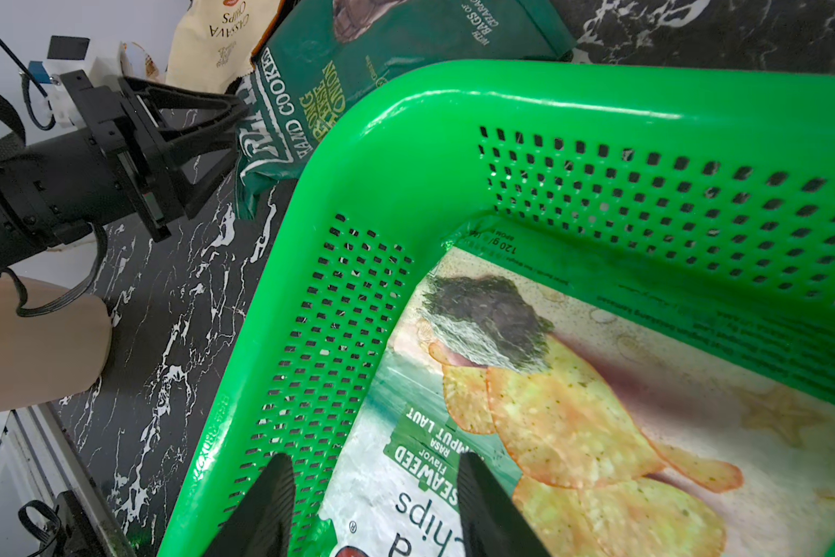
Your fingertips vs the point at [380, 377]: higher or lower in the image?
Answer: The fingertips are lower in the image.
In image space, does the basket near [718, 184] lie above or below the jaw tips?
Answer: In the image, the basket near [718, 184] is above the jaw tips.
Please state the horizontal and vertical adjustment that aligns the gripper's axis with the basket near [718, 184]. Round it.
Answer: In the gripper frame, pointing the fingers straight at the basket near [718, 184] calls for a shift of 11 centimeters right and 6 centimeters up.
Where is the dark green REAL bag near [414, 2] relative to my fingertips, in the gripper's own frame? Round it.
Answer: Move 2 centimeters right, 13 centimeters up and 24 centimeters forward.
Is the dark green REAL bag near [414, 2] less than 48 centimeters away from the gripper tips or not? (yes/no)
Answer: yes
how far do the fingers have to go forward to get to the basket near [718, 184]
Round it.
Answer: 5 centimeters in the pointing direction.
